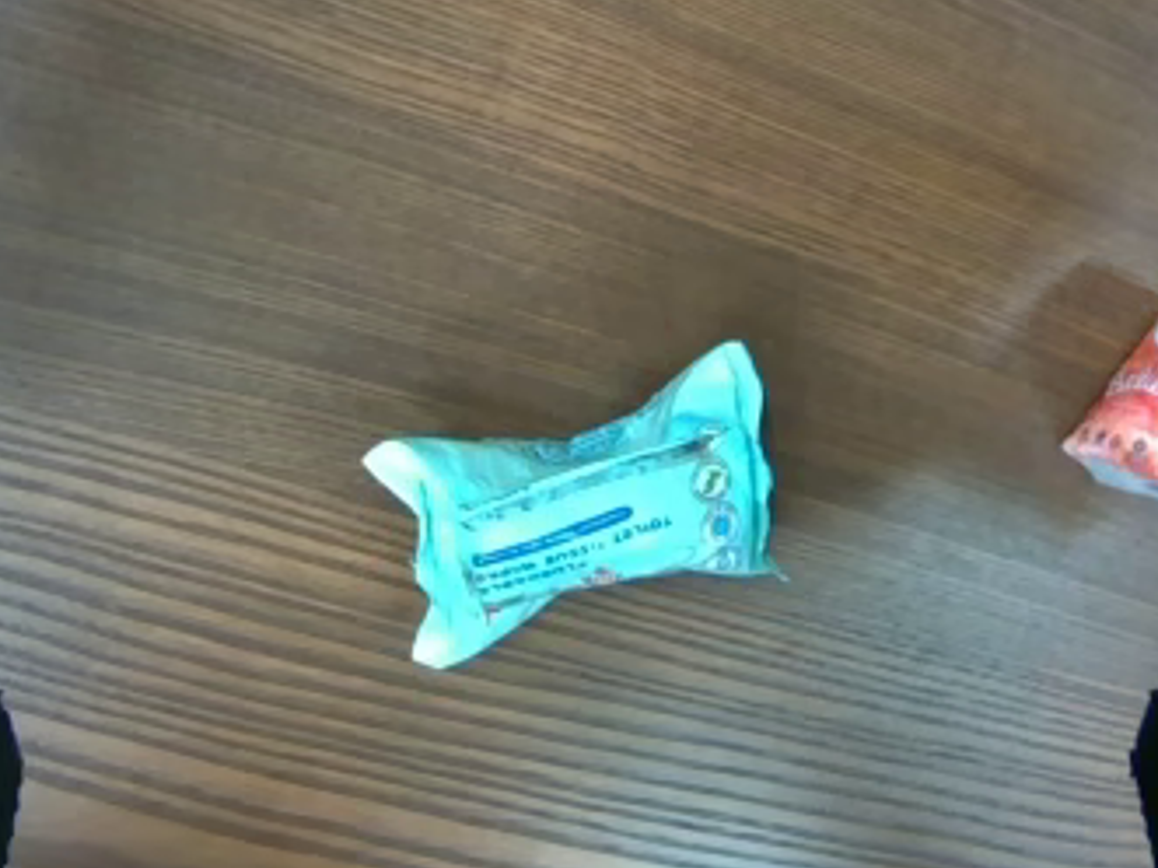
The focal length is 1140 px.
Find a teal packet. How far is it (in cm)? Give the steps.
Position in the image: (624, 502)
Edge pixels: (417, 553), (760, 455)
Apparent size = sqrt((760 - 417)^2 + (553 - 455)^2) = 357 px
Physical size ≈ 10.8 cm
Depth = focal length * physical size / apparent size = 1140 * 10.8 / 357 = 34.5 cm
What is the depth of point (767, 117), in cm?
38.2
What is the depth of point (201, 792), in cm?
35.9
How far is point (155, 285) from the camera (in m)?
0.337
